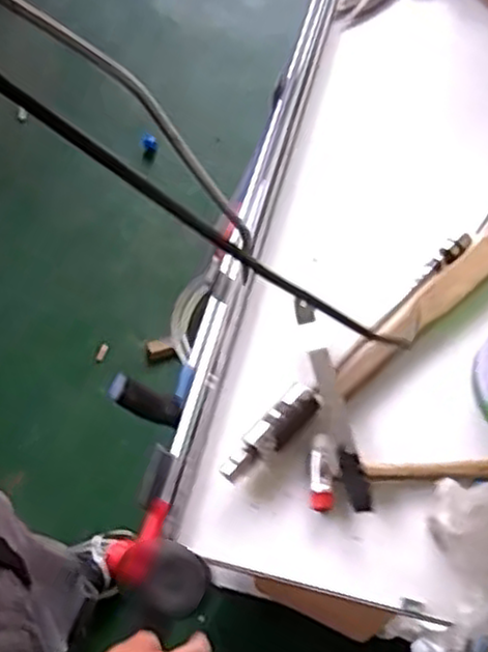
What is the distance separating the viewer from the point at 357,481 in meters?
0.721

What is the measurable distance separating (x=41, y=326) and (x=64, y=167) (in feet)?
1.145

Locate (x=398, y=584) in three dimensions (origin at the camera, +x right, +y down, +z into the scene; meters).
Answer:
(0.150, 0.252, 0.700)

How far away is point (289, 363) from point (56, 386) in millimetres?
877

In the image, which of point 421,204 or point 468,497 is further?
point 421,204

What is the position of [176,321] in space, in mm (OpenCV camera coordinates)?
(-80, -3, 920)

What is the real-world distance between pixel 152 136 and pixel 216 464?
3.651ft

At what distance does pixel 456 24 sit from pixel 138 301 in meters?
0.849

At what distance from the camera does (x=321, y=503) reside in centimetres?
72.4

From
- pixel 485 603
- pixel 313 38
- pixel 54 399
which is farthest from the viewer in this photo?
pixel 54 399

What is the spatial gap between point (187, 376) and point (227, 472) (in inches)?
5.32

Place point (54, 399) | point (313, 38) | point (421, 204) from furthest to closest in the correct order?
point (54, 399) → point (313, 38) → point (421, 204)

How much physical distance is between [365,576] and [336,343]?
0.240m

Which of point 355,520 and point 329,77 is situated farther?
point 329,77

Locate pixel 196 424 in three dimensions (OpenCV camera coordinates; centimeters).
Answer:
(-5.0, 10.4, 78.3)

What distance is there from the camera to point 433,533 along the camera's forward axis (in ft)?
2.313

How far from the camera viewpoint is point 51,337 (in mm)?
1594

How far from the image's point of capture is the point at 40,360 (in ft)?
5.155

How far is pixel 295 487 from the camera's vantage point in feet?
2.430

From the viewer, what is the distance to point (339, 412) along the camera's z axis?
74.5 centimetres

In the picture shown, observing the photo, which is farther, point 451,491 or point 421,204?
point 421,204

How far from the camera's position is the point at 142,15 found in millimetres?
2014

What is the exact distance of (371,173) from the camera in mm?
953
